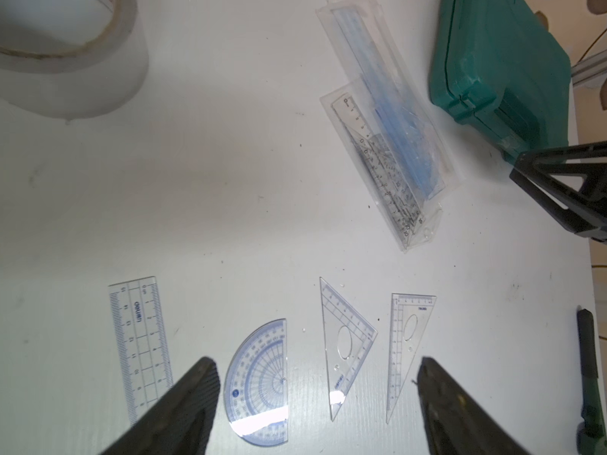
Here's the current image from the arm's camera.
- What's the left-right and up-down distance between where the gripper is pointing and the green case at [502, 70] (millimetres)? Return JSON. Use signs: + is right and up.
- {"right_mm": 222, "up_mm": 108}
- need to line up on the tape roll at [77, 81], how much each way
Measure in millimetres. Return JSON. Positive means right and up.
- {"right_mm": -130, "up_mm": 92}
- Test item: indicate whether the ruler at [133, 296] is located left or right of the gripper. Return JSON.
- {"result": "left"}
